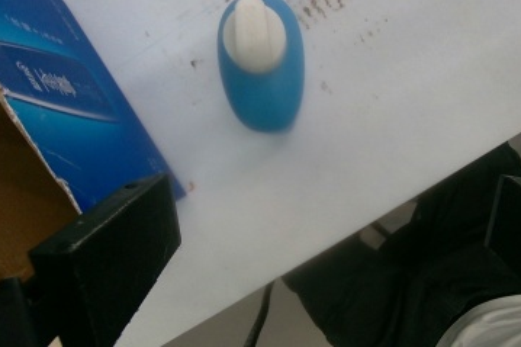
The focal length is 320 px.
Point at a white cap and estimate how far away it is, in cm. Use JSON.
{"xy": [259, 35], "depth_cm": 15.5}
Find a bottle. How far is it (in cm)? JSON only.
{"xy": [261, 79], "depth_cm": 17.5}
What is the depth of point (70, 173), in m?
0.21
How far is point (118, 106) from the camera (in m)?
0.32
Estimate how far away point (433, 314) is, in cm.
47.1
